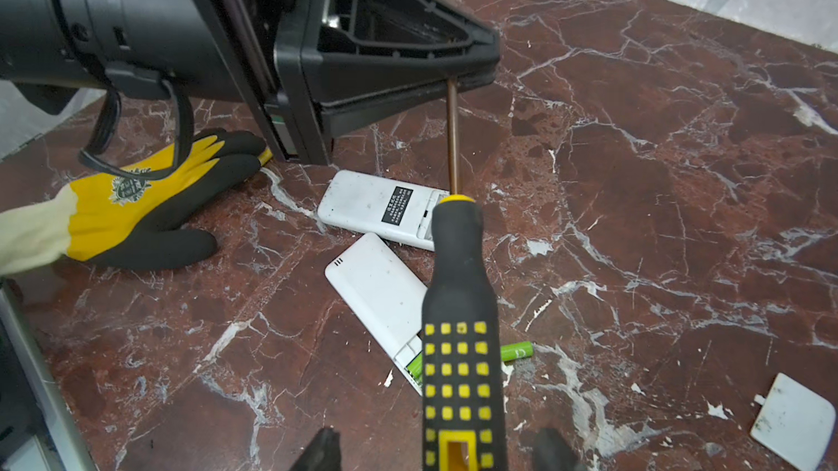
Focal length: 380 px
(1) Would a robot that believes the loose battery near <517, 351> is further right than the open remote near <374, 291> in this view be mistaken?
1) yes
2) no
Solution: 2)
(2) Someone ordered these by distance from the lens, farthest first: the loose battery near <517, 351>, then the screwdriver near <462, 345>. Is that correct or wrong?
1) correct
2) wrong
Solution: 1)
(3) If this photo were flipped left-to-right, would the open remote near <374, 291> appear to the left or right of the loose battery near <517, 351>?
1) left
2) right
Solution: 2)
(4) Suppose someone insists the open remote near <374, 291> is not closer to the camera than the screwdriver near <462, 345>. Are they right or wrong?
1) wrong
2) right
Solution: 2)
